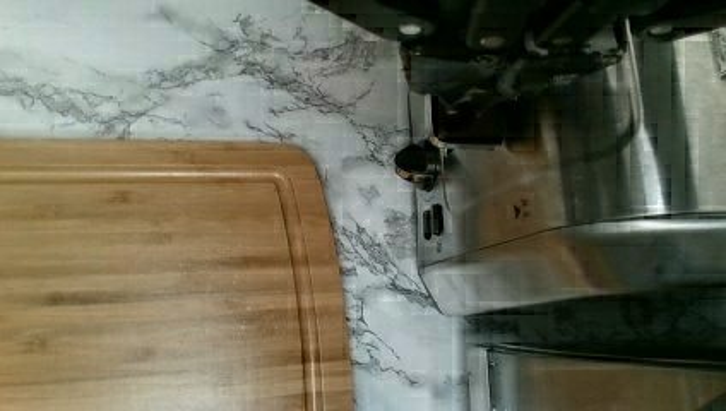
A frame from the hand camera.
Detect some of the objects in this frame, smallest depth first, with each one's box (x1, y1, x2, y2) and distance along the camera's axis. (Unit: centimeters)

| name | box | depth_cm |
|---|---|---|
| stainless steel stove | [411, 34, 726, 315] | 16.6 |
| wooden cutting board | [0, 140, 353, 411] | 27.8 |

